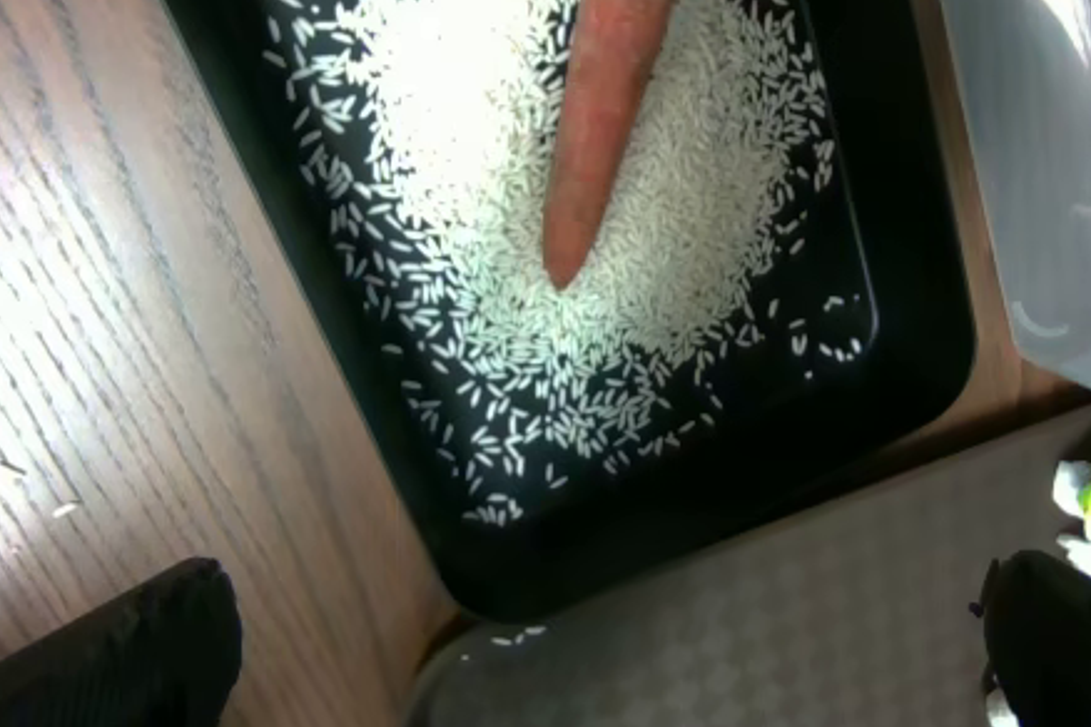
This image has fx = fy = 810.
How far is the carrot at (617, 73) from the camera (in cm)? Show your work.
True span ≈ 2.3 cm
Edge pixels: (571, 65), (649, 80)
Apparent span = √((649 - 571)² + (80 - 65)²) = 79 px
Distance = focal length × true span / apparent span = 810 × 2.3 / 79 = 23.6 cm
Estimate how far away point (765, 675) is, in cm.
32.7
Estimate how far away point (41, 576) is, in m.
0.24
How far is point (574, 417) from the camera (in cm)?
27.3
